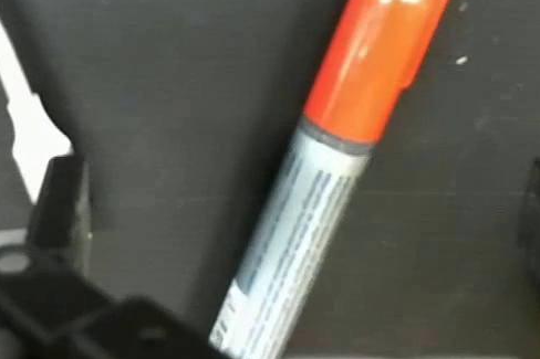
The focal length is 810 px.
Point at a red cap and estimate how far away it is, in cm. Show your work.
Pixel: (398, 0)
Edges: (337, 28), (419, 65)
Size in the image = √((419 − 337)² + (65 − 28)²) = 90 px
Physical size ≈ 2.0 cm
Depth = focal length × physical size / size in the image = 810 × 2.0 / 90 = 18.0 cm
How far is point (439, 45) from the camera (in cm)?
18.9
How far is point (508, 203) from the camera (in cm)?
20.8
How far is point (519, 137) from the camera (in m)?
0.20
